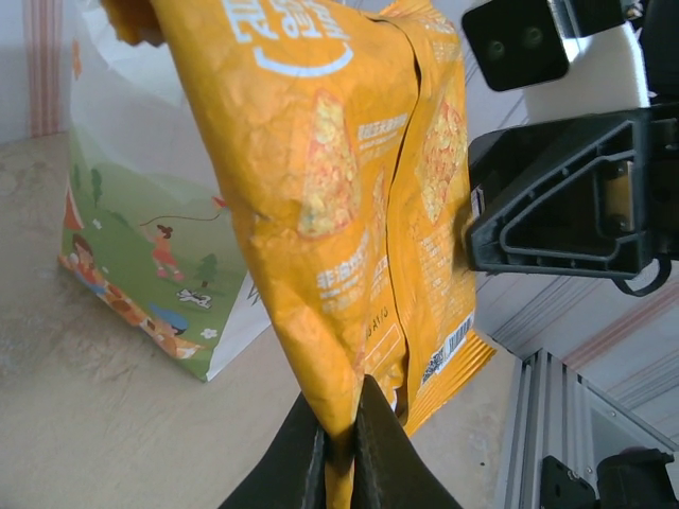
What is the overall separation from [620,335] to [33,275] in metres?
0.778

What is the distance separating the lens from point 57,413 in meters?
0.326

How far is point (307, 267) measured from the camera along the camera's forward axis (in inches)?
2.40

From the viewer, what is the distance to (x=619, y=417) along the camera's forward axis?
650mm

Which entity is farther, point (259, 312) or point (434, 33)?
point (259, 312)

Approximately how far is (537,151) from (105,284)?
349 mm

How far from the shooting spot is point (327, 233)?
6.1 centimetres

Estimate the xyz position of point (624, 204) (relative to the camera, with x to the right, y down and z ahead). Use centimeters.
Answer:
(10.9, -1.8, 15.4)

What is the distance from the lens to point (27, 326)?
362 mm

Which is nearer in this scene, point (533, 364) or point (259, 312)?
point (259, 312)

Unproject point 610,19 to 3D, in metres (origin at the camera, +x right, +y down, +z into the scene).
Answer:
(0.107, -0.091, 0.160)

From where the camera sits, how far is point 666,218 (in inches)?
6.29

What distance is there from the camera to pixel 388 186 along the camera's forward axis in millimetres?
99

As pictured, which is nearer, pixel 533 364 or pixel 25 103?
pixel 25 103

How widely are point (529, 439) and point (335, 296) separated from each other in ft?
1.923

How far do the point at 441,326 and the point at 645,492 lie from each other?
1.266ft

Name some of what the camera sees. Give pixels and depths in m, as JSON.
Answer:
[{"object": "packet", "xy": [340, 191], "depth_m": 0.062}]

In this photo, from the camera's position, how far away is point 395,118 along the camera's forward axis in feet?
0.277
